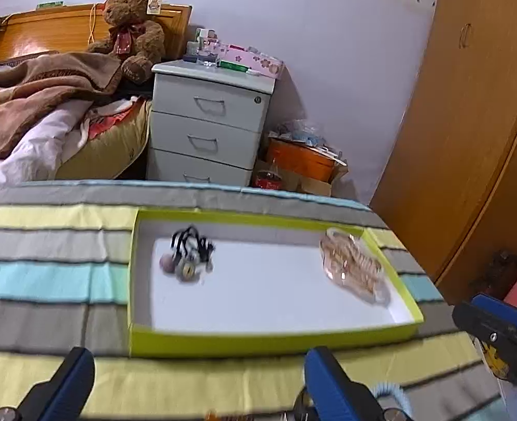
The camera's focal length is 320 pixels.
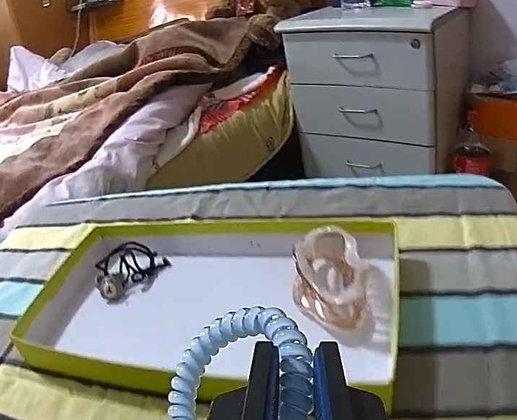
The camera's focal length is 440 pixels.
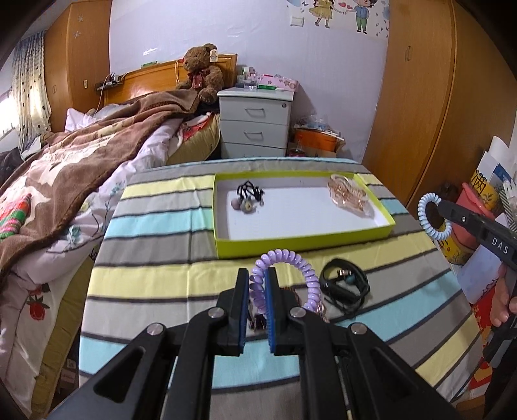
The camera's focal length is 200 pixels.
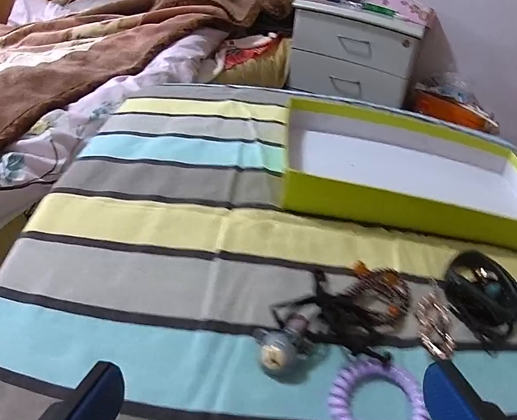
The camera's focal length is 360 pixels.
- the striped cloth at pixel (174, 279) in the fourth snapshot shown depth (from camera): 8.1 inches
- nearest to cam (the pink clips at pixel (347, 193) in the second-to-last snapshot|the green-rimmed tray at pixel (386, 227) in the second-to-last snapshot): the green-rimmed tray
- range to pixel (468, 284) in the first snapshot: 31.1 inches
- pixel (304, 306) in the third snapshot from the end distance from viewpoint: 11.8 inches
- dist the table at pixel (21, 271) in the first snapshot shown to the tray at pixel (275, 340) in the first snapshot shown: 9.3 inches
